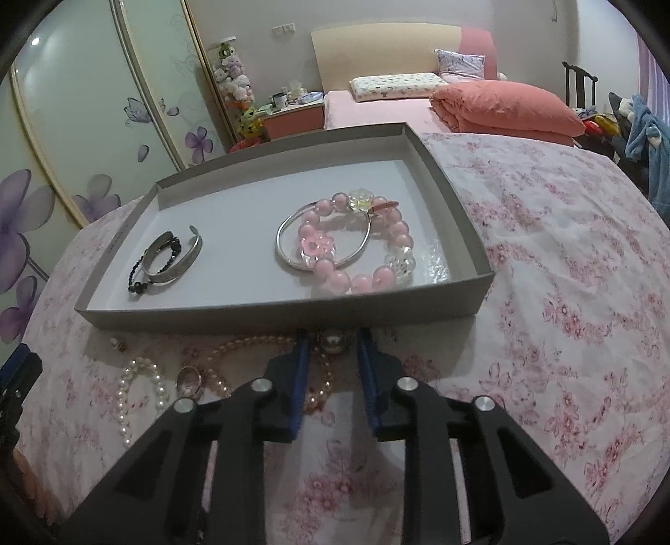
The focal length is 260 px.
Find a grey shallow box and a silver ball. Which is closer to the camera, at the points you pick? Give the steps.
Grey shallow box: pixel (235, 197), depth ≈ 24.6 cm
Silver ball: pixel (333, 341), depth ≈ 12.4 cm
Comparison: 12.4 < 24.6
Closer to the camera: silver ball
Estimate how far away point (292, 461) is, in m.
0.094
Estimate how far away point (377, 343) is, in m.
0.126
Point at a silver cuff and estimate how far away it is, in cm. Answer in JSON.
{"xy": [180, 267], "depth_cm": 18.3}
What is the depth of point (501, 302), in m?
0.124
